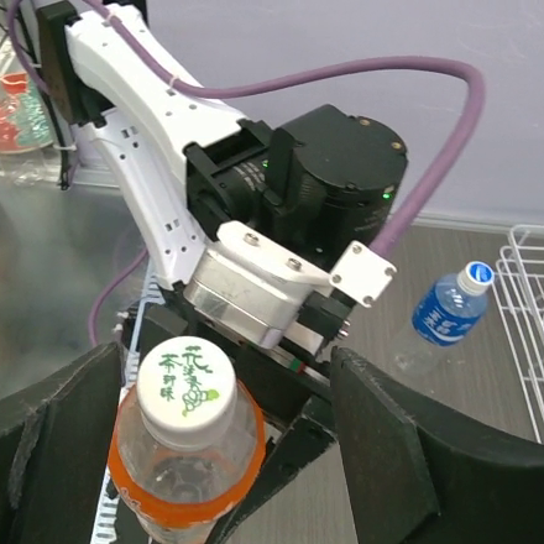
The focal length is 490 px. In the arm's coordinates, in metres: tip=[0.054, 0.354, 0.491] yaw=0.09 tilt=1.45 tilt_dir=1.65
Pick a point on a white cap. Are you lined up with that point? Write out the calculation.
White cap: at (186, 376)
Where the gripper would land if lowered vertically: (223, 354)
Offset right in the picture ≈ -0.010 m
Offset up in the picture ≈ -0.010 m
Picture right, in the arm's axes = (cos(yaw), sin(yaw)) = (cos(0.09), sin(0.09)) = (0.996, 0.090)
Picture up, in the arm's axes = (-sin(yaw), cos(yaw)) = (-0.090, 0.996)
Move = offset right × picture right + offset up × picture up = -0.010 × (0.996, 0.090) + (-0.010) × (-0.090, 0.996) = (-0.009, -0.011) m
Target = tip + move = (0.054, 0.354) + (-0.009, -0.011) = (0.045, 0.343) m
Length of the move = √((-0.009)² + (-0.011)²) = 0.014 m
Lined up (within 0.02 m)? 0.014 < 0.02, so yes
